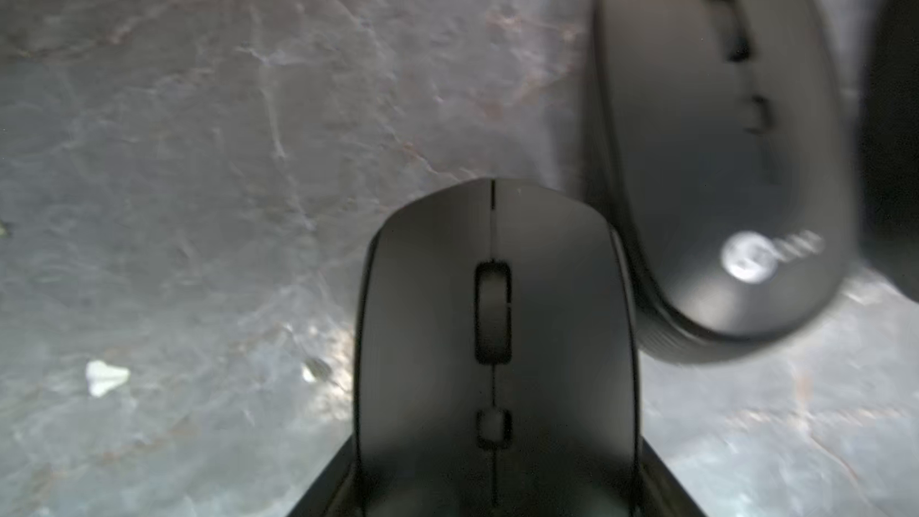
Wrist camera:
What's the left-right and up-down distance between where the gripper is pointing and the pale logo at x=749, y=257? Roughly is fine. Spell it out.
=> Right: five centimetres, up: five centimetres.
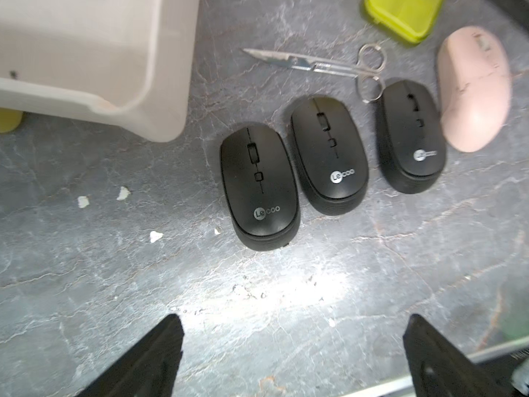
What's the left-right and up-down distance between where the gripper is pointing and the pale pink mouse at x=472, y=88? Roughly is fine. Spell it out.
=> Right: sixteen centimetres, up: six centimetres.
